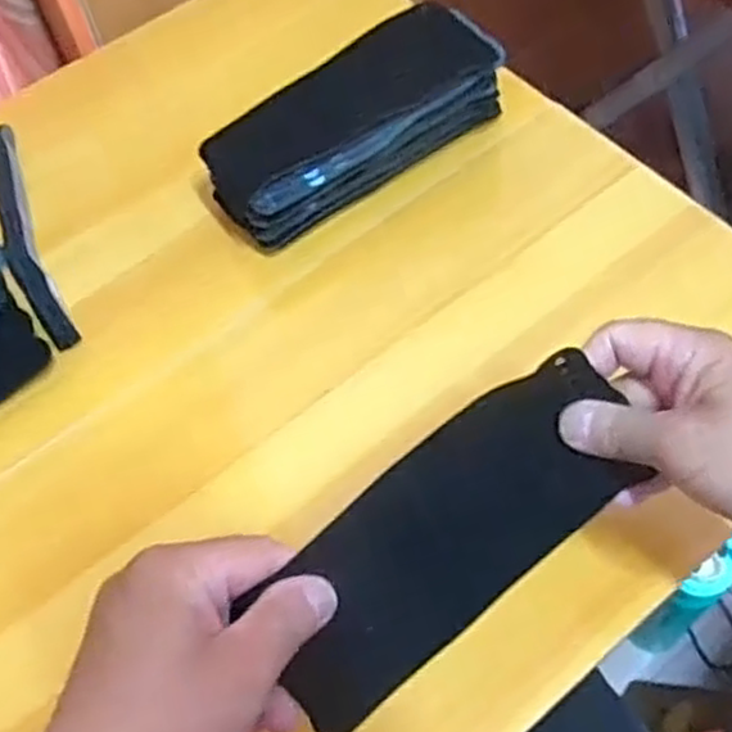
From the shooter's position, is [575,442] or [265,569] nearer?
[265,569]

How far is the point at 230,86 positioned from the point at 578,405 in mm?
432

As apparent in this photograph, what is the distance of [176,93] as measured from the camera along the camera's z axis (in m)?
0.691

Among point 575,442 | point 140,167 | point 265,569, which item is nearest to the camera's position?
point 265,569

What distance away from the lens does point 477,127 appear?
62.7 cm

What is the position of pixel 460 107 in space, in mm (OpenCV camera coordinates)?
(65, -179, 599)

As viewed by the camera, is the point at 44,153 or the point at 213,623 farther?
the point at 44,153

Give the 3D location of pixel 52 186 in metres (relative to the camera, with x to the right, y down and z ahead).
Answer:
(-0.249, -0.142, 0.689)

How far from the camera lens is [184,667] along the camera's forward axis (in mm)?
305

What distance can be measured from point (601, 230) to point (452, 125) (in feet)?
0.417

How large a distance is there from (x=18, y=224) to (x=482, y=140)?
33.0 centimetres

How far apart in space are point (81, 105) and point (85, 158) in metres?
0.041

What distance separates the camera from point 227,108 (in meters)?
0.703

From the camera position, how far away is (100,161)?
0.694 m

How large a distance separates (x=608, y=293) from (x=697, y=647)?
516 millimetres

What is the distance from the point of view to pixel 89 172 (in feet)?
2.280

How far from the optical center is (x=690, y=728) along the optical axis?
77.2 centimetres

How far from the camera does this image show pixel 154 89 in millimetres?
686

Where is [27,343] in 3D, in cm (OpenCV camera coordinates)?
(-21.4, -1.4, 54.9)

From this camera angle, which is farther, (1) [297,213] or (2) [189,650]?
(1) [297,213]

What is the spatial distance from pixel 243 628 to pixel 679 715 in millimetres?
603

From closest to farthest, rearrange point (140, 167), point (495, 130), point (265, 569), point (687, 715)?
point (265, 569) < point (495, 130) < point (140, 167) < point (687, 715)

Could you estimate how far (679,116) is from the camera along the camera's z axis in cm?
90.8
